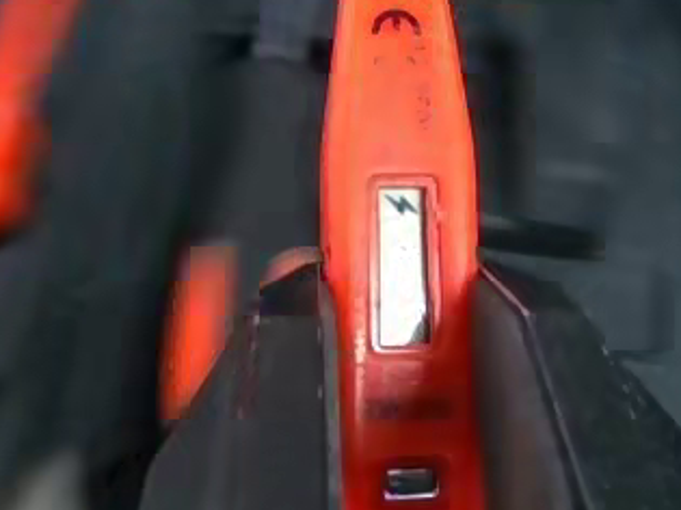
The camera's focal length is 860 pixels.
Find the depth of point <608, 381>. (Unit: mm) Roughly is fine. Tell me briefly.
Maybe 71 mm.
I'd like to know the distance between the tape measure at <410, 293> and point <439, 132>. (Unit: mm) Roughly is fine. Tell me briefly. If it isn't there, say "NOT_FOUND".
NOT_FOUND
I want to know how far the slim orange tester screwdriver is from the camera. (Unit: mm) Roughly is fine. Tell me briefly. If it isn't there, say "NOT_FOUND".
91 mm.
Find the depth of point <139, 113>. (Unit: mm) Roughly is fine. Tell me briefly.
Roughly 151 mm.
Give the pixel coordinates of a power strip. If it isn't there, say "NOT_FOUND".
NOT_FOUND
